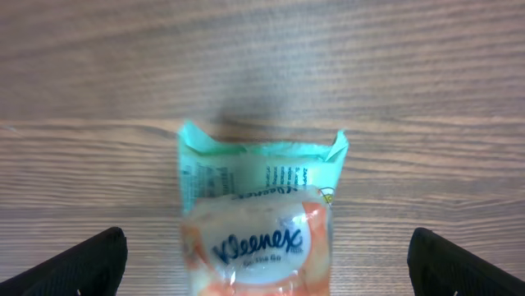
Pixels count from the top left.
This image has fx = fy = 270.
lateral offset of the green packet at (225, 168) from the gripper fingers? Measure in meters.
Just about 0.015 m left.
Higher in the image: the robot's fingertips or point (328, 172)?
In the image, point (328, 172) appears higher than the robot's fingertips.
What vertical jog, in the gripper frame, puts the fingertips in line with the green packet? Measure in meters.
Approximately 0.016 m up.
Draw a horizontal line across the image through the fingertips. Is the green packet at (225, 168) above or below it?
The green packet at (225, 168) appears above the fingertips in the image.
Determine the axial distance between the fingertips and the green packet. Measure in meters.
I'd say 0.025 m.
